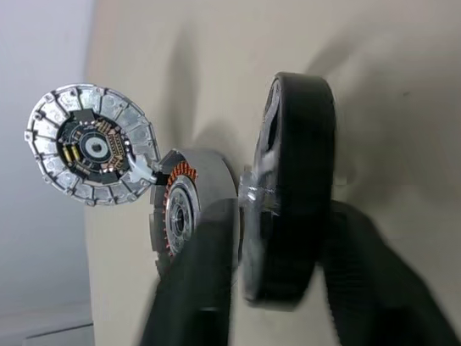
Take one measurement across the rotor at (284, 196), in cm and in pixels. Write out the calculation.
Real size ~ 6.0 cm
Edge pixels: (275, 306), (296, 74)
Apparent size = sqrt((296 - 275)**2 + (306 - 74)**2) = 233 px
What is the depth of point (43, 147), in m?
0.229
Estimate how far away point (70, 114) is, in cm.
22.1
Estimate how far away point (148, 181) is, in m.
0.248
